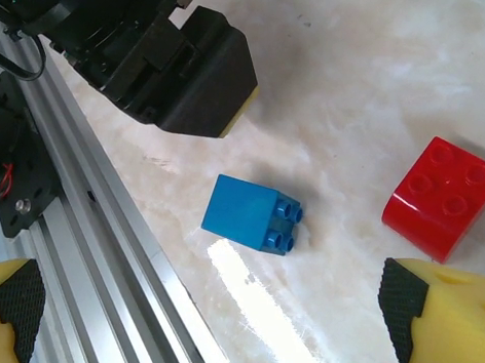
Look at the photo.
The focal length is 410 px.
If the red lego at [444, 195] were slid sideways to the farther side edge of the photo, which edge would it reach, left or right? Left.
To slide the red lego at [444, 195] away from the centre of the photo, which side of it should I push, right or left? Left.
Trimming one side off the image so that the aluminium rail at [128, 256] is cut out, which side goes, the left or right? Left.
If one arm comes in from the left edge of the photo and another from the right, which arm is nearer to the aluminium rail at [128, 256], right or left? Left.
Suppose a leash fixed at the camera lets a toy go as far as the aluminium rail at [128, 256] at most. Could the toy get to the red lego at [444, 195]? Yes.
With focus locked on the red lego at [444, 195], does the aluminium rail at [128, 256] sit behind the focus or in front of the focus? Behind the focus.
